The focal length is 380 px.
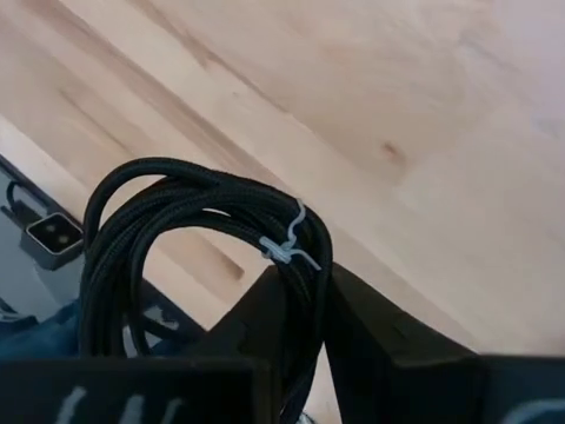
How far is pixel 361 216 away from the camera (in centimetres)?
30.2

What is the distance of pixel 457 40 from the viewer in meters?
0.242

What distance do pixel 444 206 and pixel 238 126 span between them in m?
0.167

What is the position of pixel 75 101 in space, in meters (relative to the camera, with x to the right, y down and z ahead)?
(-0.193, -0.103, 0.343)

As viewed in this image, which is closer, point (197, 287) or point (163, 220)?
point (163, 220)

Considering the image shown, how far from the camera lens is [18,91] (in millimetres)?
358

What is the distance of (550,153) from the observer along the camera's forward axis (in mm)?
249

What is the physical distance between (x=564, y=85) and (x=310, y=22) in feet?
0.527

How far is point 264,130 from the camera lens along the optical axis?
30.0 centimetres

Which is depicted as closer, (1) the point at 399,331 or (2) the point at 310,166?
(1) the point at 399,331

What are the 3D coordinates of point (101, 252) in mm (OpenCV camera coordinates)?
(-51, 12, 105)

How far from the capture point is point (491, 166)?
0.262 m

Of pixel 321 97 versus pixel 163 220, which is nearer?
pixel 163 220

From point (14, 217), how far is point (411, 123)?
1.261 ft

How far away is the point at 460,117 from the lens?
257 millimetres

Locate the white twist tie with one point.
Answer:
(287, 250)

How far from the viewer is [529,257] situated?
27.5cm

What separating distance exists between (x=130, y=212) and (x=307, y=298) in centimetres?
5.3
